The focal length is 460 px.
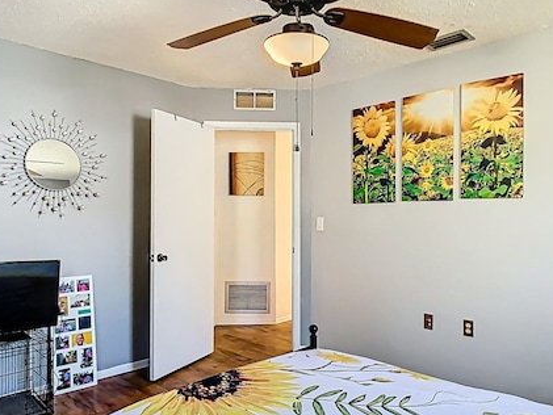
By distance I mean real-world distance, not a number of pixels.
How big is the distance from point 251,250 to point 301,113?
1967 millimetres

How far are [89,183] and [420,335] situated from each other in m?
2.76

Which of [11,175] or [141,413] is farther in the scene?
[11,175]

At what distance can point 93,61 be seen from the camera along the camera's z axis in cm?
358

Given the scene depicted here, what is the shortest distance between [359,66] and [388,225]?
1.26 m

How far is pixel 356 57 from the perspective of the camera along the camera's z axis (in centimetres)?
340

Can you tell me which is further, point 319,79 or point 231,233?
point 231,233

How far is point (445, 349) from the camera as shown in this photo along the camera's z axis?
3.28m

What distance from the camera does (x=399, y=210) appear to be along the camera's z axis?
3614mm

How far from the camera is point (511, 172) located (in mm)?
2985

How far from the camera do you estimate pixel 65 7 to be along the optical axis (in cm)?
265

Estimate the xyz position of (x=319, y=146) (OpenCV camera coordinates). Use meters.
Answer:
(0.40, -0.55, 4.22)

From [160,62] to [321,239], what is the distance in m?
1.97

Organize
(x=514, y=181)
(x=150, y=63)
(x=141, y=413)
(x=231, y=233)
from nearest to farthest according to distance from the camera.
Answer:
1. (x=141, y=413)
2. (x=514, y=181)
3. (x=150, y=63)
4. (x=231, y=233)

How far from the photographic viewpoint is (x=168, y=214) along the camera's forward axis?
3.72 m

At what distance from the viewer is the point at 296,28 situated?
6.40ft

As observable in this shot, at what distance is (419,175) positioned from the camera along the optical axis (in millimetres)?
3495

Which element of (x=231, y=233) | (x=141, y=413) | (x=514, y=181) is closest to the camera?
(x=141, y=413)

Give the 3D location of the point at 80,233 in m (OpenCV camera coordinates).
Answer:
(-1.46, 0.20, 3.54)

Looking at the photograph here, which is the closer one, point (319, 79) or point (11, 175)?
point (11, 175)

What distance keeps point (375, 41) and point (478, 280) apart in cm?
177

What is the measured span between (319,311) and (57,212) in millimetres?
2289

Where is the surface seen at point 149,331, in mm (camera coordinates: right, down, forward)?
(-1076, 1055, 3948)
